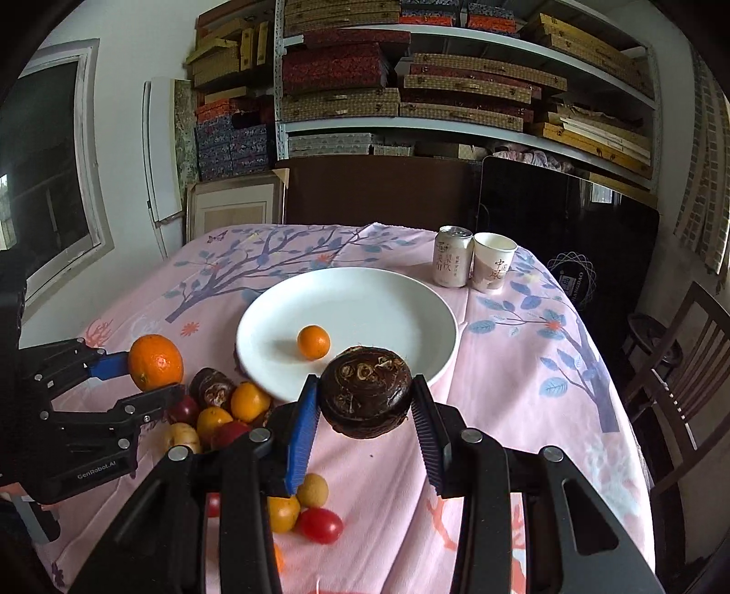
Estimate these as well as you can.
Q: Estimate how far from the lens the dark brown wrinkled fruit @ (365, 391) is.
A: 4.3 inches
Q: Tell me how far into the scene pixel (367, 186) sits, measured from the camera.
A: 44.8 inches
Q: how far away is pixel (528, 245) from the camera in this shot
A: 39.6 inches
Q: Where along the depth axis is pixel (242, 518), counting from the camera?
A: 1.7 inches
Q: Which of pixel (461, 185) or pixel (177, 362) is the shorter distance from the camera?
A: Pixel (177, 362)
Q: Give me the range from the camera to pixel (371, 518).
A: 6.8 inches
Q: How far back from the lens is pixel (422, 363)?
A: 11.7 inches
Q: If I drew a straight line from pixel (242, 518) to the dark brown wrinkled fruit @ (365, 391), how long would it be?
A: 2.8 inches
